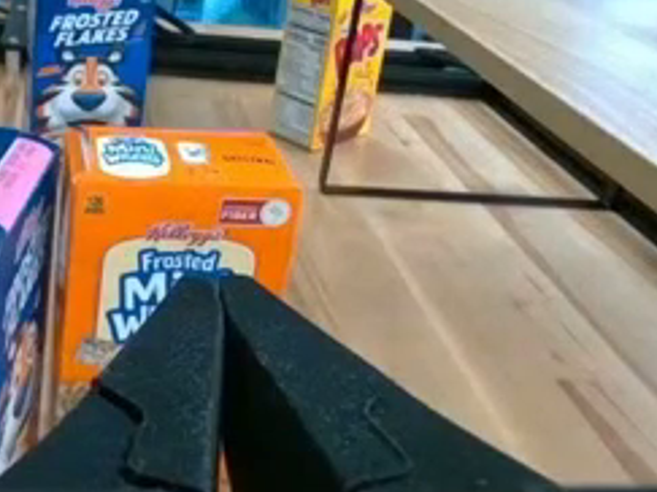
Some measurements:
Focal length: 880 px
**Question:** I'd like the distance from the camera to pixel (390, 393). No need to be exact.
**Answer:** 0.08 m.

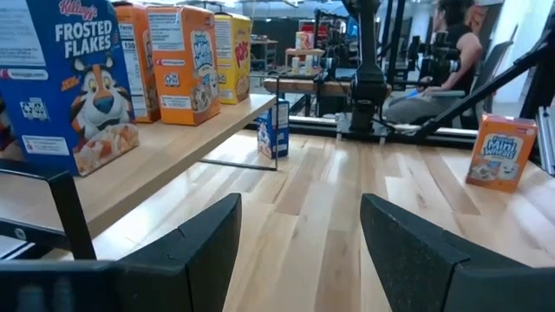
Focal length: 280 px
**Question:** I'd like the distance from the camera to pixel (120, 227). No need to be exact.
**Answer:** 0.38 m.

